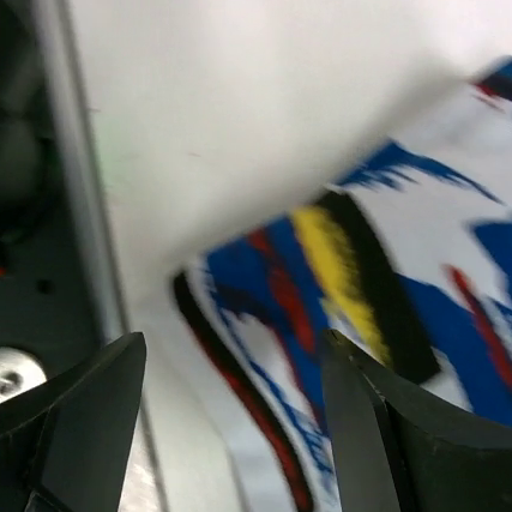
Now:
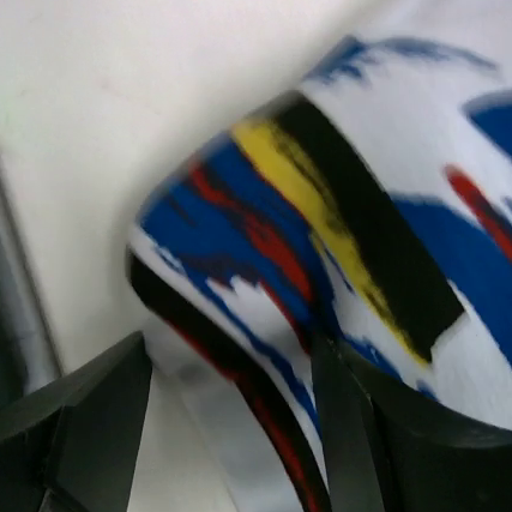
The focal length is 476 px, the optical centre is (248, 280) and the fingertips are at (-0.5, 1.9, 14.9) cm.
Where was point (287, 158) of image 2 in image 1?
[324, 234]
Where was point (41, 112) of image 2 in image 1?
[143, 171]
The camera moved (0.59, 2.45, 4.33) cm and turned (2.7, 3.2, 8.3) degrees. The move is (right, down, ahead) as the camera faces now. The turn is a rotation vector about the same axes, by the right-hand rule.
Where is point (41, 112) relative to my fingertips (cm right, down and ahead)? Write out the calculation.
Match in image 1: (143, 171)
Lens distortion: small
Corrected for the turn = (143, 171) rotated by (-2.7, -3.2, -8.3) degrees = (103, 211)
Disparity in y = 211 - 112 = 99 px
Pixels from centre = 211 - 280 = -69 px
Depth = (focal length × move down - pixels from centre × move ahead) / disparity = (476 × 2.45 - (-69) × 4.33) / 99 = (1166.2 - (-298.77)) / 99 = 1464.97 / 99 = 14.8 cm
Right of the camera = (x - centre x) × depth / focal length = (41 - 248) × 14.8 / 476 = -6.4 cm
Down from the camera = (y - centre y) × depth / focal length = (112 - 280) × 14.8 / 476 = -5.2 cm
Offset = (right, down, depth) - fingertips = (-6.4, -5.2, 14.8) - (-0.5, 1.9, 14.9) = (-5.9, -7.1, -0.1) cm
Is that point where the fingertips would close? no
